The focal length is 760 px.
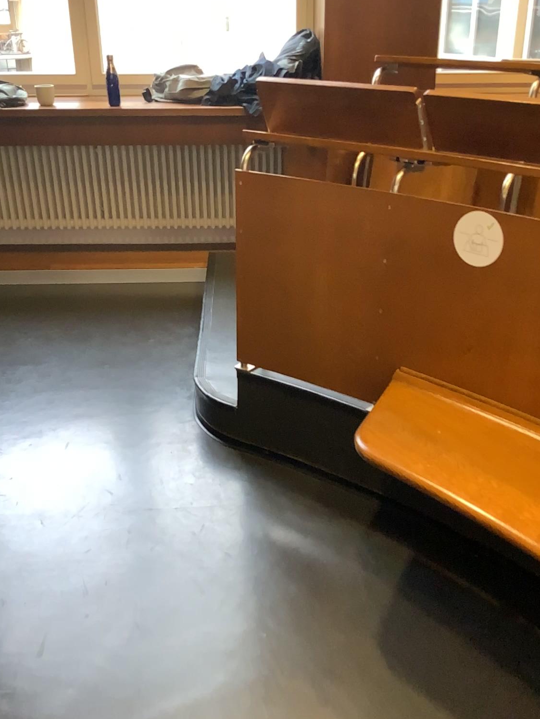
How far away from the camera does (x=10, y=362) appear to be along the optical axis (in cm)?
349

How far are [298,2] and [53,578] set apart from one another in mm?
3711

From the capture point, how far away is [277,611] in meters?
2.03

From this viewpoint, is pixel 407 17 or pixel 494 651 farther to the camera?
pixel 407 17

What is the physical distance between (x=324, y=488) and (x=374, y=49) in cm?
250

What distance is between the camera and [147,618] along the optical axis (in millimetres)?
2013

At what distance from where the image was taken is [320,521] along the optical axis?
94.2 inches

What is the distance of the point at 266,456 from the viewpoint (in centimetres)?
271

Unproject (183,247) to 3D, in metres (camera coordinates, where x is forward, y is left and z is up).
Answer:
(4.70, 0.53, 0.69)

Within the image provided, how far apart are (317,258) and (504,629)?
3.79 ft

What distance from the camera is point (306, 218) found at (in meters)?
2.27

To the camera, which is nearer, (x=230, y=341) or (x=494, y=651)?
(x=494, y=651)

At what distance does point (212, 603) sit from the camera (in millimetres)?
2063

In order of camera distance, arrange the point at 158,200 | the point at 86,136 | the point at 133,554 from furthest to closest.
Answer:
the point at 158,200 > the point at 86,136 > the point at 133,554

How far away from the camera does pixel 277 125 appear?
2339 millimetres

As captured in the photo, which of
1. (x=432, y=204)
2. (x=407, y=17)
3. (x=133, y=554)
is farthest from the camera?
(x=407, y=17)

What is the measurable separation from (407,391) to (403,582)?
1.76ft

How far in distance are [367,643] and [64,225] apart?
3454 millimetres

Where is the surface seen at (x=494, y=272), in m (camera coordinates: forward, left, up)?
(1.92, -0.57, 0.22)

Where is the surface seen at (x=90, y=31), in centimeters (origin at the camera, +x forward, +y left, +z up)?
(449, 105, 191)

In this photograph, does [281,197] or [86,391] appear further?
[86,391]

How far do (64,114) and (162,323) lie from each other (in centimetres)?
128

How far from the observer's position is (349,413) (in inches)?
95.2
